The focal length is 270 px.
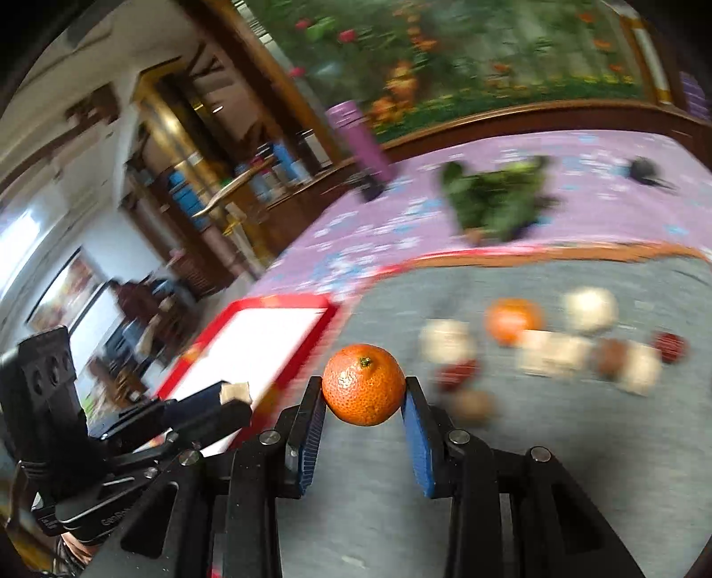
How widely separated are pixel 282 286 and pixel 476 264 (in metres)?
0.324

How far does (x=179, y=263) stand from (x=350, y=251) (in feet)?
13.830

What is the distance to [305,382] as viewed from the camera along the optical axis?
9.72 inches

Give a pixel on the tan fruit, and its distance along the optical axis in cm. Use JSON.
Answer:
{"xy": [235, 391], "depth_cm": 15.4}

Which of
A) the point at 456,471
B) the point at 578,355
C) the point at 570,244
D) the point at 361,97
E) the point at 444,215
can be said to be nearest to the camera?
the point at 456,471

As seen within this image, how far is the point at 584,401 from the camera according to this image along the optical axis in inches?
4.55

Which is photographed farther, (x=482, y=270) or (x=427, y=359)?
(x=482, y=270)

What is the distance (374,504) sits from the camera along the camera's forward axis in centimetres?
14.0

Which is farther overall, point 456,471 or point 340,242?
point 340,242

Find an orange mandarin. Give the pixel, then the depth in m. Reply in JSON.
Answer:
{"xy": [363, 385], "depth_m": 0.099}

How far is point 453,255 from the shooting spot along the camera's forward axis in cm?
25.7

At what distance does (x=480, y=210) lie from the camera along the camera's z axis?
0.848 ft

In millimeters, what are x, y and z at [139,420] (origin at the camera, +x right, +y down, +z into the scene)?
(-145, 69, 129)

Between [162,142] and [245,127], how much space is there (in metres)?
0.811

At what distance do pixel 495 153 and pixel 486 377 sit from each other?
50.2cm

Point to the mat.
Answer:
[579, 445]

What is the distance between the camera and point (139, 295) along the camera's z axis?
7.526ft

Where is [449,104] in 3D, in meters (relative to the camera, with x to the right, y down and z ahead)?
(0.434, -1.015, 0.964)

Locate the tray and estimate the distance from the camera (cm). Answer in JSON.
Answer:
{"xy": [285, 303], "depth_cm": 36.6}

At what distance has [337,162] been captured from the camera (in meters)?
1.444

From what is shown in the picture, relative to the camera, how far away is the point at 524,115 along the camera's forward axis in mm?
779
